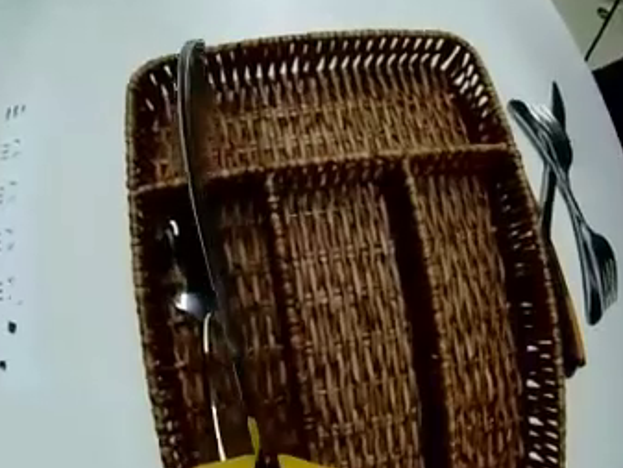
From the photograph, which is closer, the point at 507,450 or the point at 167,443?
the point at 167,443

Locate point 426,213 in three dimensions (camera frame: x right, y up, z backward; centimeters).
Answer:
(8.2, 1.5, -27.0)

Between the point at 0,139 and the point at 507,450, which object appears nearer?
the point at 507,450

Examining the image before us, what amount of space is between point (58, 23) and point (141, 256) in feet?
1.013

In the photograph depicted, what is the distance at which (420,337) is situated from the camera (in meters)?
0.248

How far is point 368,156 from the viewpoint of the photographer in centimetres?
23.2

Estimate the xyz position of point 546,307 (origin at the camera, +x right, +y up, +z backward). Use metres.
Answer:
(0.157, -0.044, -0.222)

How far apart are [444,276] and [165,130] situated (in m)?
0.228

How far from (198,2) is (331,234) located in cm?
25.6

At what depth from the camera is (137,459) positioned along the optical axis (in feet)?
0.747

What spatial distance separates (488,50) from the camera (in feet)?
1.063

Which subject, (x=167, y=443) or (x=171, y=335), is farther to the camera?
(x=171, y=335)

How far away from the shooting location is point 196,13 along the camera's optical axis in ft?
1.020

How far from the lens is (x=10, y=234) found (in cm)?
25.6

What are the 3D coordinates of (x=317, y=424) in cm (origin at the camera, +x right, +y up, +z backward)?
(0.6, -12.2, -23.2)

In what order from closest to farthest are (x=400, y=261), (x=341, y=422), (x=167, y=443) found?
(x=167, y=443) < (x=341, y=422) < (x=400, y=261)

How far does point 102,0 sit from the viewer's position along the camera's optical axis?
0.313 meters

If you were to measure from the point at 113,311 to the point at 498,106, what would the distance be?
1.021 ft

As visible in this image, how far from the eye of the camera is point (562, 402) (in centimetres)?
20.3

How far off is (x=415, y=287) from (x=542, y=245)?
0.303 feet

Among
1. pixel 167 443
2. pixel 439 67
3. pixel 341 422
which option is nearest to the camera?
pixel 167 443

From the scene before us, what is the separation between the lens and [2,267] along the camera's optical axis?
25.0cm
